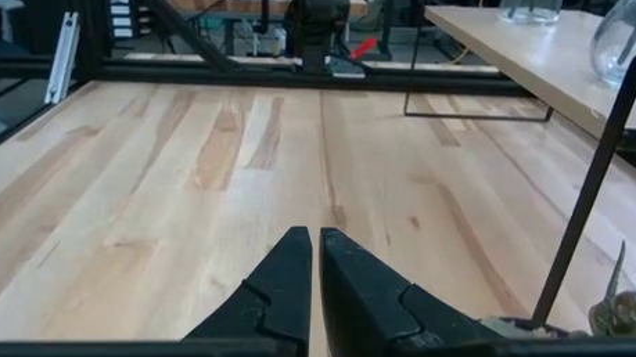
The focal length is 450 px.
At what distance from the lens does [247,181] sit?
45.8 centimetres

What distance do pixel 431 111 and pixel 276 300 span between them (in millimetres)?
636

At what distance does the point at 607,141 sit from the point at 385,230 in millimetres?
198

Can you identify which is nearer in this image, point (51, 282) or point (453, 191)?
point (51, 282)

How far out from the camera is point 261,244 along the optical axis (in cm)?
37.0

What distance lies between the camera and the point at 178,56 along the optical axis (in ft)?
2.53

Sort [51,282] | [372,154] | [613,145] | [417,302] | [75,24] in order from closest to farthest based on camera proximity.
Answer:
1. [417,302]
2. [613,145]
3. [51,282]
4. [372,154]
5. [75,24]

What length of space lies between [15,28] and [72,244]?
8.365ft

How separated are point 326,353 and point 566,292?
19.0 cm

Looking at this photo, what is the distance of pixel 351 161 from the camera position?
51.4cm

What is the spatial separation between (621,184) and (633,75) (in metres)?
0.34

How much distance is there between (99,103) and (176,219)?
332 millimetres

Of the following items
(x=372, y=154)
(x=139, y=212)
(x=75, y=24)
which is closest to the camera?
(x=139, y=212)

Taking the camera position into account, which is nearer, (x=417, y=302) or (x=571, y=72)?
(x=417, y=302)

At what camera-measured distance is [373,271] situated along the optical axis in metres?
0.08

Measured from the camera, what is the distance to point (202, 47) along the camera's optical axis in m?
0.70

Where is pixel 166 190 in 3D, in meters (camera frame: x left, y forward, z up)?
(0.149, 0.433, -0.011)

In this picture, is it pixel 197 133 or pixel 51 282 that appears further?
pixel 197 133

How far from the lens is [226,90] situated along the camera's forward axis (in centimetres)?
70.3

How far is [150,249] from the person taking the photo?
353 mm

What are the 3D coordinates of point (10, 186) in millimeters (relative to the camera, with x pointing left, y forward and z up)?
(300, 416, -8)

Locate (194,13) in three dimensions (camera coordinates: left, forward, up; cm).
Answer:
(45.6, 162.3, 61.0)

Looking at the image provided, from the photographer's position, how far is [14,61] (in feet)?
2.34
